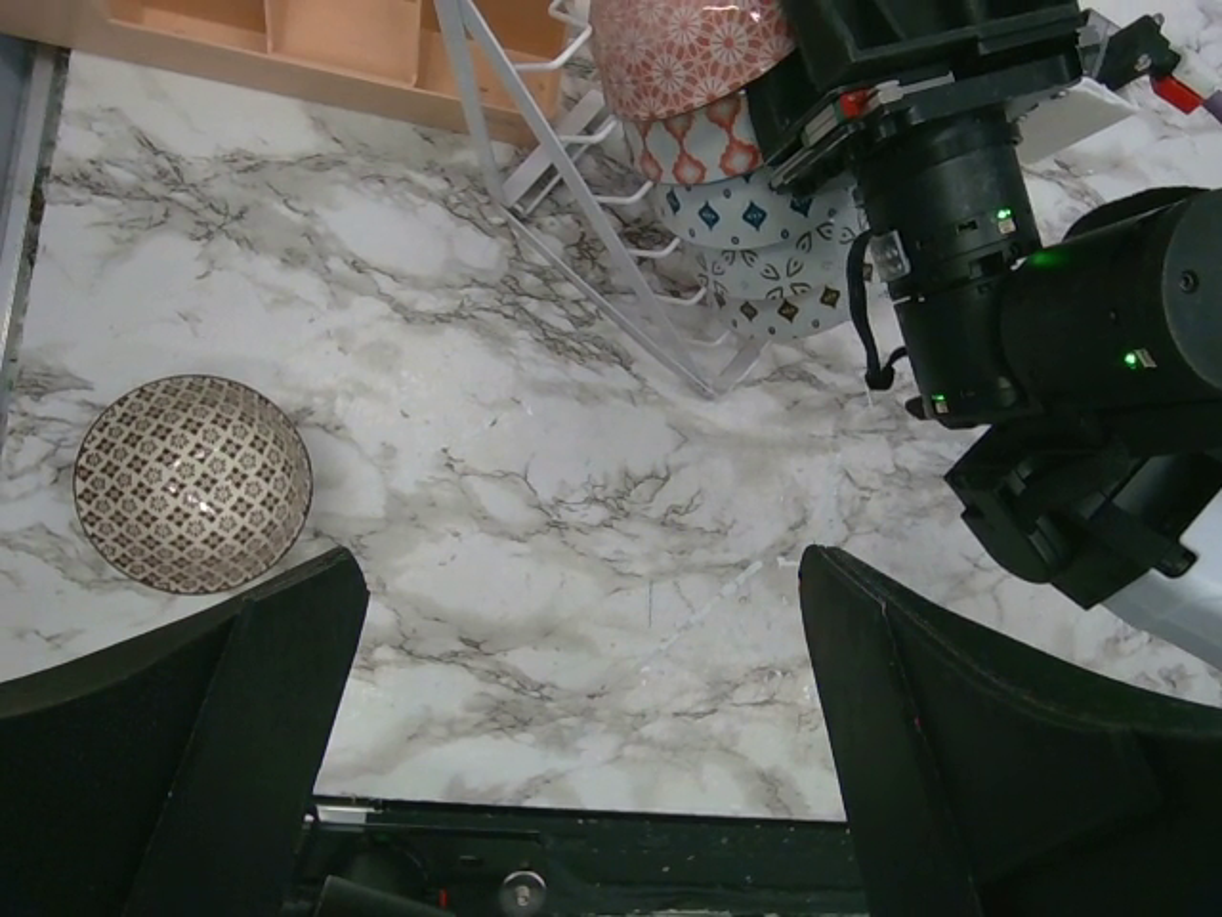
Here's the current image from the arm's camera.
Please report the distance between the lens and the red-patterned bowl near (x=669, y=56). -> Looks like 28.7 cm.
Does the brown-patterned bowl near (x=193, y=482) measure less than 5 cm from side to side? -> No
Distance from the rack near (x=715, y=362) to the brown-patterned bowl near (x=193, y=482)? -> Best guess: 32.6 cm.
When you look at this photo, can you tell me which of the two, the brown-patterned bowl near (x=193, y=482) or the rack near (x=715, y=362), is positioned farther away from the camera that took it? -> The rack sits farther back.
